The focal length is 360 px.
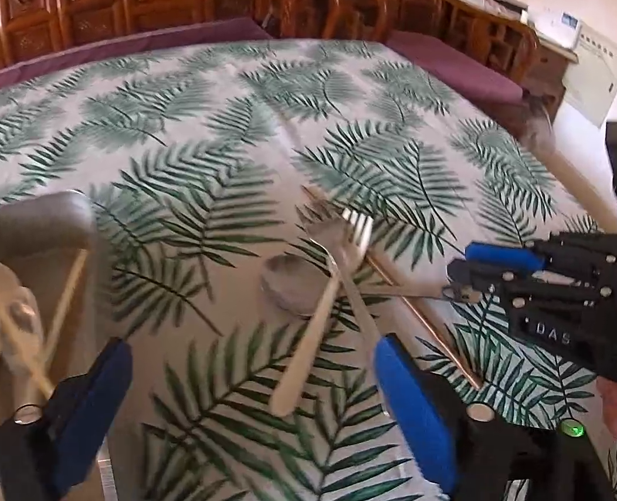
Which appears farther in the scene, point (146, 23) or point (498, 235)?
point (146, 23)

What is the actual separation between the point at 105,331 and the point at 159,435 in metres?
0.072

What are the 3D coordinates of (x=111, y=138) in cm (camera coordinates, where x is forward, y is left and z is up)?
(31.7, 19.8, 11.6)

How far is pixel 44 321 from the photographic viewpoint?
0.178m

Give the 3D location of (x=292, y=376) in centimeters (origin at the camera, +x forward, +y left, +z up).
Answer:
(18.4, 0.7, -6.7)

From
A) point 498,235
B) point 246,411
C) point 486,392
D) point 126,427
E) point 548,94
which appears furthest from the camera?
point 548,94

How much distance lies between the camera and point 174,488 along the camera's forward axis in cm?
14.0

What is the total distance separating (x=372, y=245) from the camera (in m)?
0.268

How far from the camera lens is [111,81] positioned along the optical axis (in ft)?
1.343

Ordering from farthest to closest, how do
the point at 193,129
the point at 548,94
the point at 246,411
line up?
the point at 548,94
the point at 193,129
the point at 246,411

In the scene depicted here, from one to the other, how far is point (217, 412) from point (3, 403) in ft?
0.424

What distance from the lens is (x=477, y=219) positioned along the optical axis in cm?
31.2

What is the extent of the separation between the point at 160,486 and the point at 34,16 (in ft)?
4.230

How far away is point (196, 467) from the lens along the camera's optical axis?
14.9cm

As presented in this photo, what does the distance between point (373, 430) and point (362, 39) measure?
2.954 ft

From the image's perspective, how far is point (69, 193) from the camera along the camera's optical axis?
0.185 metres

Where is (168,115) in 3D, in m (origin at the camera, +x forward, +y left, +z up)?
(0.355, 0.151, 0.150)

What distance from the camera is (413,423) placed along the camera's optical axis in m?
0.085

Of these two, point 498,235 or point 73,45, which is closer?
point 498,235

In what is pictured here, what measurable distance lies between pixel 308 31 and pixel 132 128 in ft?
2.112

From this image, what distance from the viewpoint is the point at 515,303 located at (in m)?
0.167

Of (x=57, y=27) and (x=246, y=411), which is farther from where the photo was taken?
(x=57, y=27)

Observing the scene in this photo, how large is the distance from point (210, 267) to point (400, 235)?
14.7 cm
